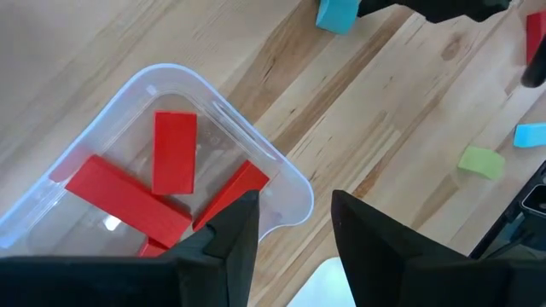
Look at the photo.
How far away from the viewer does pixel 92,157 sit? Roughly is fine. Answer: 20cm
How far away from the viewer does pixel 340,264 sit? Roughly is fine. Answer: 31cm
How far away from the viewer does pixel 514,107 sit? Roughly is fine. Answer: 36cm
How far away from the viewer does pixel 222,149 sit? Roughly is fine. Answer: 24cm
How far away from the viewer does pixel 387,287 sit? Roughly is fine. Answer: 7cm
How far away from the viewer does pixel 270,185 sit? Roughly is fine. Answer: 26cm
